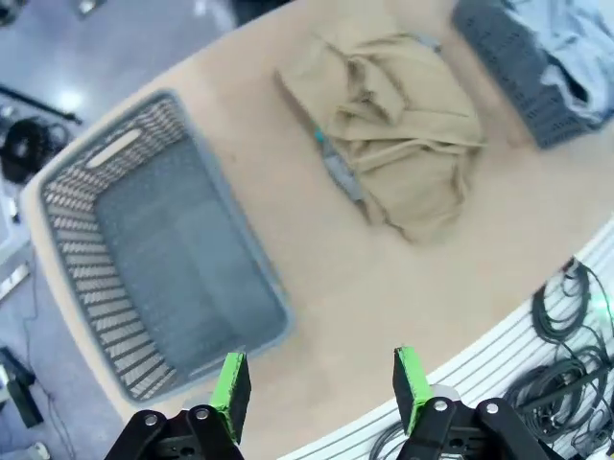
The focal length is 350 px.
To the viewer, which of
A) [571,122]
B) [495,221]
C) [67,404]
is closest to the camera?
[571,122]

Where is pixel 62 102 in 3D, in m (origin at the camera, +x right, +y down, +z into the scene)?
(-1.253, -0.664, 1.404)

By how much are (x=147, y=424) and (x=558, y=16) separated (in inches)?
23.42

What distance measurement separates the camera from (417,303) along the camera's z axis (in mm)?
452

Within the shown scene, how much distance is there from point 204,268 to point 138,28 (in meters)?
1.601

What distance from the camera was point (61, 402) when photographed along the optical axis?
1298 mm

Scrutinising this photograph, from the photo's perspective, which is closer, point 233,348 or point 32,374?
point 233,348

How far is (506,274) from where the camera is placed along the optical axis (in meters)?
0.451

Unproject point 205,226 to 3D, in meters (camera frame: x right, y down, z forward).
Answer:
(-0.135, -0.005, 0.460)

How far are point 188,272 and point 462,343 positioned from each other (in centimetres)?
40.0

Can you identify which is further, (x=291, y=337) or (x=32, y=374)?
(x=32, y=374)

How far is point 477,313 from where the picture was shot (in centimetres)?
45.0

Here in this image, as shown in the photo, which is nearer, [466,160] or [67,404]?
[466,160]

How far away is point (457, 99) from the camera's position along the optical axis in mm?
384

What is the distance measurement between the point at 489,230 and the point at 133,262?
513 millimetres

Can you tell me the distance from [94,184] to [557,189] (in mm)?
705

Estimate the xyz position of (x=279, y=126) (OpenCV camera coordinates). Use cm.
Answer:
(-3.6, -14.4, 46.9)

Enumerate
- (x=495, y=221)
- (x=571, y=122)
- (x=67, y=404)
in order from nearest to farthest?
1. (x=571, y=122)
2. (x=495, y=221)
3. (x=67, y=404)

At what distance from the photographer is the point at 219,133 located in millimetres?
471

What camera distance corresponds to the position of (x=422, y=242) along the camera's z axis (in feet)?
1.496

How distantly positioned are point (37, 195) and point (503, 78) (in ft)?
2.216

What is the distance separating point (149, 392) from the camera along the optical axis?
36.0 cm

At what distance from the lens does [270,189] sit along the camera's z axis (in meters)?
0.465
